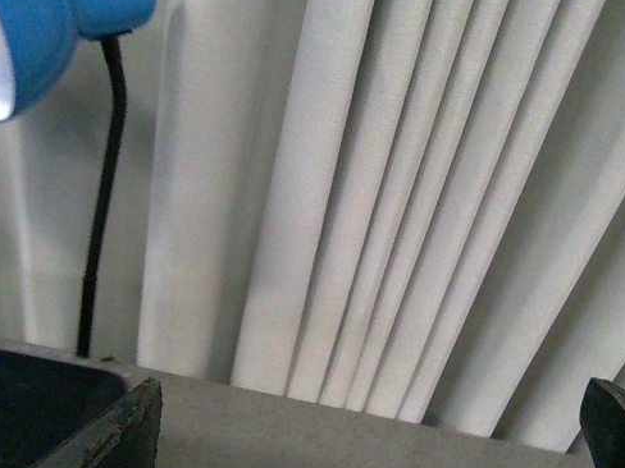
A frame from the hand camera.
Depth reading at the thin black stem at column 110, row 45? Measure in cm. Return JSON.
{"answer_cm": 32.8}
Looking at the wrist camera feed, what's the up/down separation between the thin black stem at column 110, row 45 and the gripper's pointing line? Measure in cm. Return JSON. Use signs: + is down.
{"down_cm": -3.8}
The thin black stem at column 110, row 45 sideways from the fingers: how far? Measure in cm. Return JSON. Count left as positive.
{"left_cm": 14.7}
